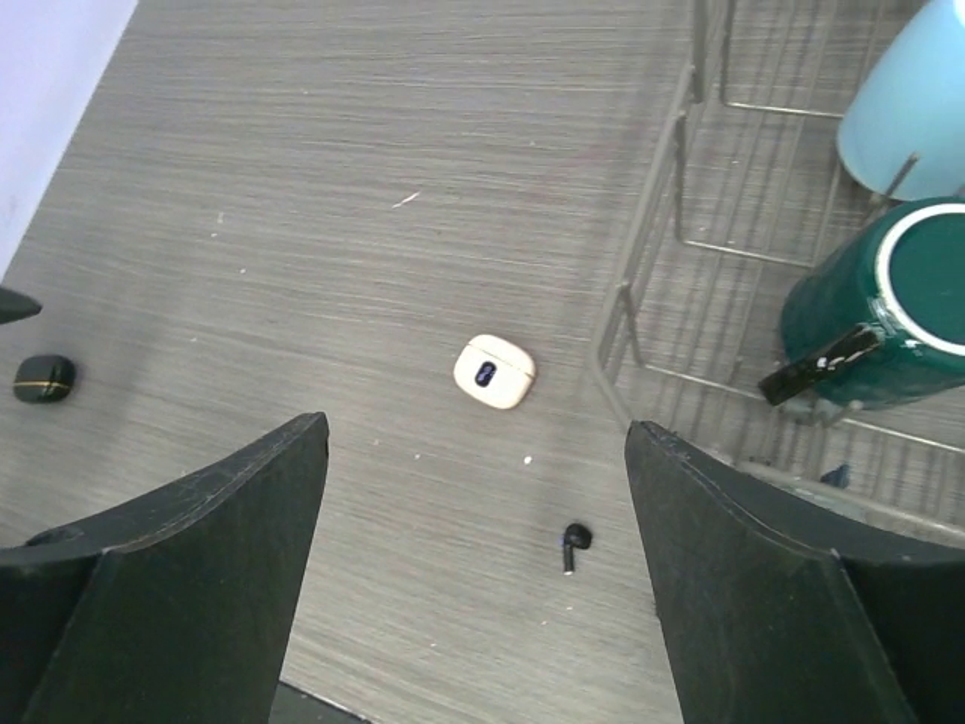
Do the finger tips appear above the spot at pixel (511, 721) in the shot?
Yes.

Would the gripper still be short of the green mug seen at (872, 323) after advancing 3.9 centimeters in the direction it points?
Yes

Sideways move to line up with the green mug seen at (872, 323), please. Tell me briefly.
17.0 centimeters right, more or less.

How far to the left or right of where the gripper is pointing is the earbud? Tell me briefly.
6.1 centimeters right.

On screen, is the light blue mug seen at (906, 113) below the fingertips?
No.

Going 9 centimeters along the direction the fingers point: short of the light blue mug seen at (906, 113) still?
Yes

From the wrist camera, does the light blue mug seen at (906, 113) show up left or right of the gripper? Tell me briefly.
Right for the light blue mug seen at (906, 113).

